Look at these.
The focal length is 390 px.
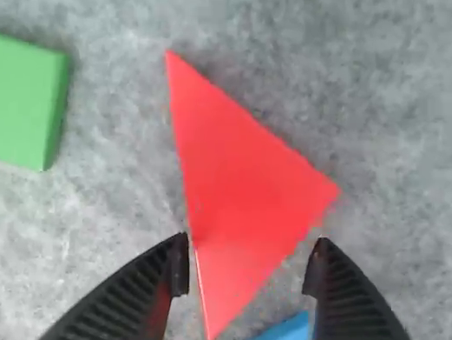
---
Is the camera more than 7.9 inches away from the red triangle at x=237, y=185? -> no
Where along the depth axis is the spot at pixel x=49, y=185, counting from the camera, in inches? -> about 5.2 inches
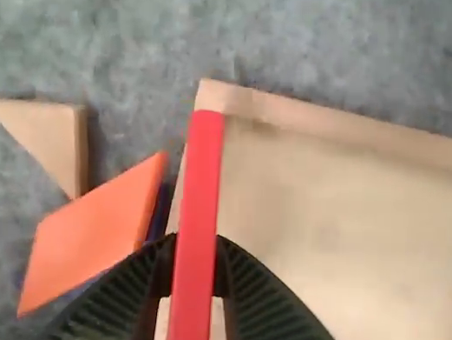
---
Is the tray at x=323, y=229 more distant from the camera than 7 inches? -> no
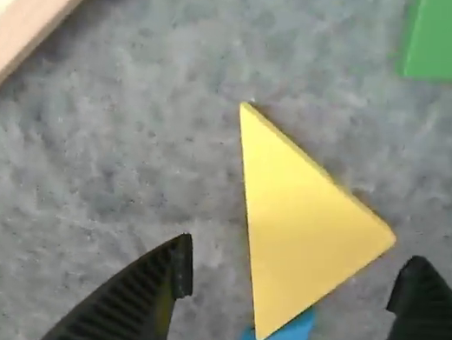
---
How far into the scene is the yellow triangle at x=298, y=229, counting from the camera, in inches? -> about 5.6 inches
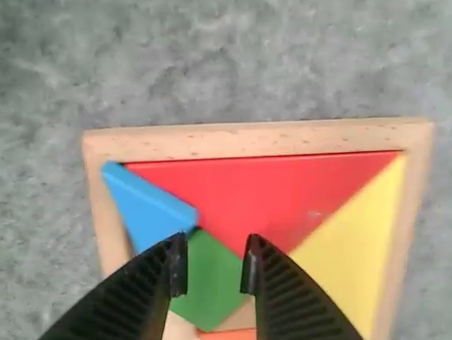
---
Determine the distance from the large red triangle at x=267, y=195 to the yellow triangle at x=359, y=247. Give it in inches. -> about 1.9 inches
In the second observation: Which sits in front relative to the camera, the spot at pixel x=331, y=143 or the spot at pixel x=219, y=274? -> the spot at pixel x=219, y=274
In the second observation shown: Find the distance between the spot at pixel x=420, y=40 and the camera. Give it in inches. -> about 5.4 inches
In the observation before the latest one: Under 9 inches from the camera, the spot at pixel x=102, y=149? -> yes
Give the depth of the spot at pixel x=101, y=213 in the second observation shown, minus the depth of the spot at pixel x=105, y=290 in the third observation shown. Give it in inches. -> 1.9 inches
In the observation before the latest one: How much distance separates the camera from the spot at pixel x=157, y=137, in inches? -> about 5.5 inches
